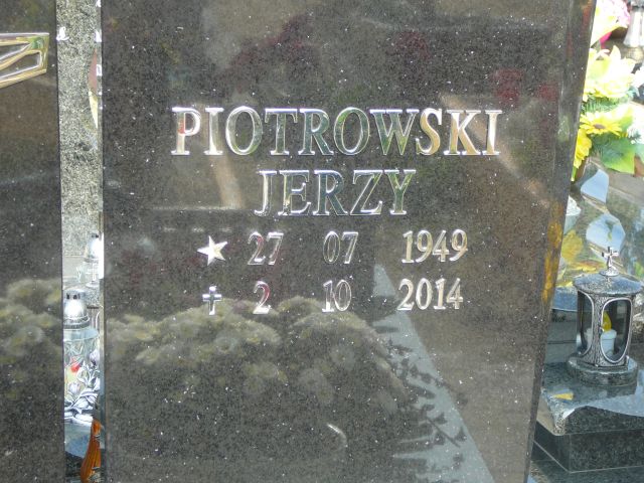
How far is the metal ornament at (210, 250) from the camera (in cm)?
200.0
